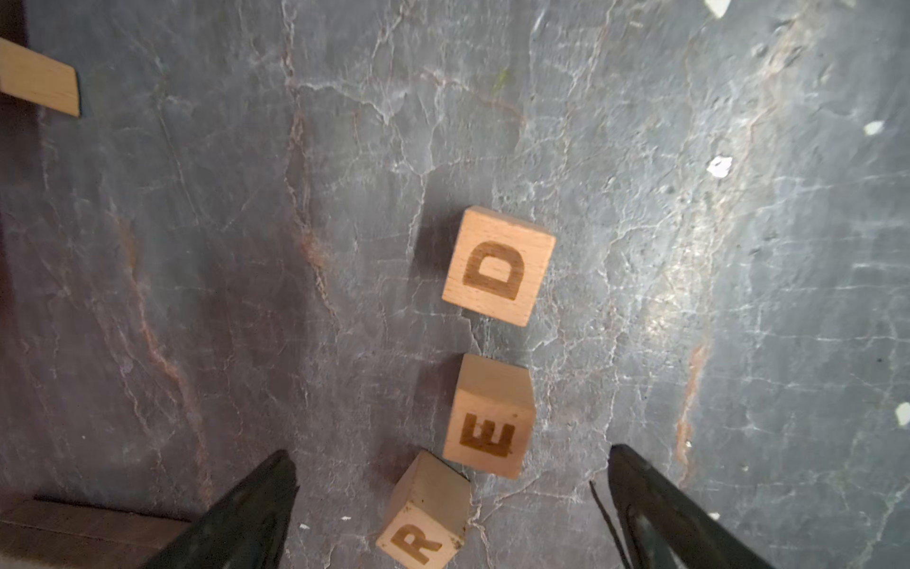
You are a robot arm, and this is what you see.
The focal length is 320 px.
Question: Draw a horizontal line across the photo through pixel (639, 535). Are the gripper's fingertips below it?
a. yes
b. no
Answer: b.

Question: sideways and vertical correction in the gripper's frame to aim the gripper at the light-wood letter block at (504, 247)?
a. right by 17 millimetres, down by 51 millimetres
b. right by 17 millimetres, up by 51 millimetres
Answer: b.

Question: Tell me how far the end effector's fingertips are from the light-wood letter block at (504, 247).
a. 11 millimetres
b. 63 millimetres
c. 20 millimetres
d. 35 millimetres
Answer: b.

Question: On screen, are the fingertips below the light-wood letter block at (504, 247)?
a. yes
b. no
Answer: a.

